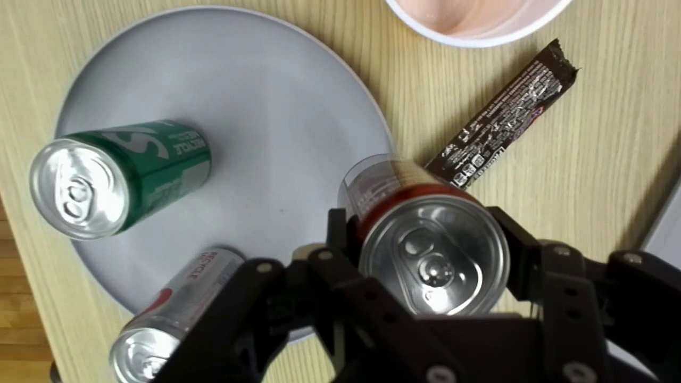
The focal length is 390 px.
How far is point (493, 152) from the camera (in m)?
0.26
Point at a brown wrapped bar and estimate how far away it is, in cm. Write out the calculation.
Pixel: (505, 114)
Edges: (490, 102), (521, 134)
Size in pixels = √((521 - 490)² + (134 - 102)²) = 45 px
Real size ≈ 3.2 cm
Depth = focal length × real size / size in pixels = 390 × 3.2 / 45 = 27.7 cm
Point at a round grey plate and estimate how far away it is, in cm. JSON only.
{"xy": [255, 80], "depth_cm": 28.2}
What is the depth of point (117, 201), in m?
0.20
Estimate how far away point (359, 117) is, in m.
0.28
